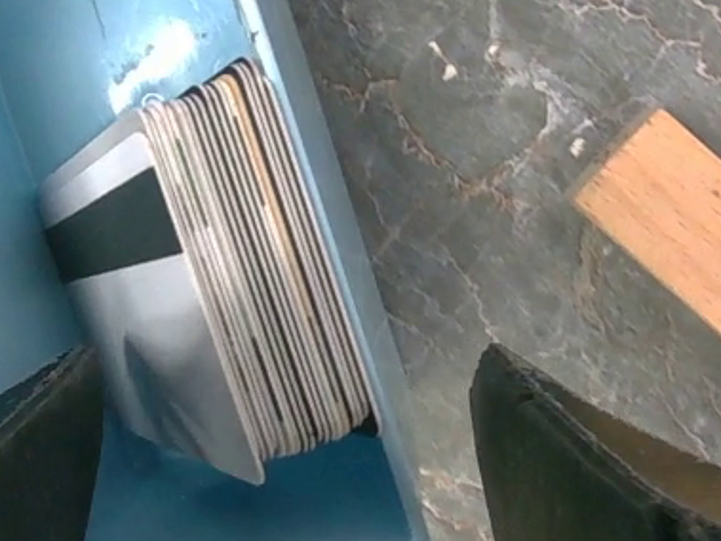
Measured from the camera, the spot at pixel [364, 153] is 18.4 cm away.
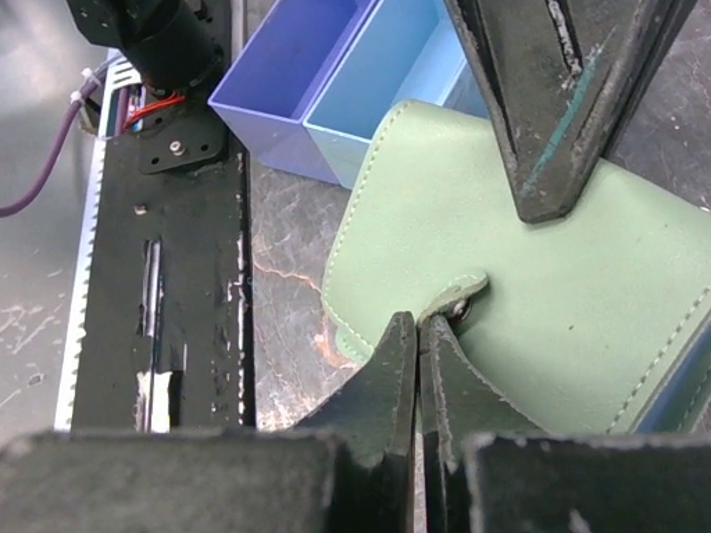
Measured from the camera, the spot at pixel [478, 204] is 15.4 cm away.
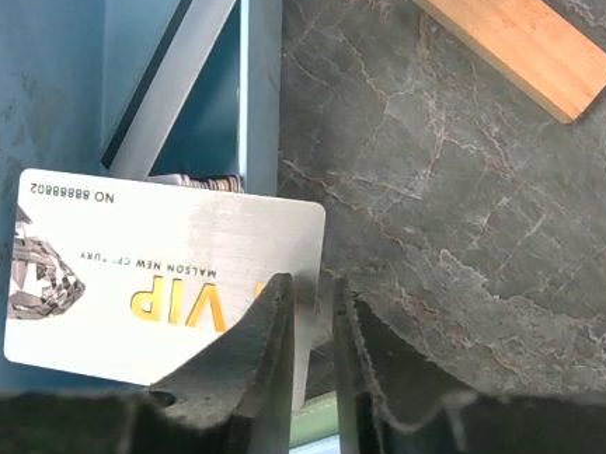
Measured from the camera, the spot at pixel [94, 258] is 16.4 cm away.
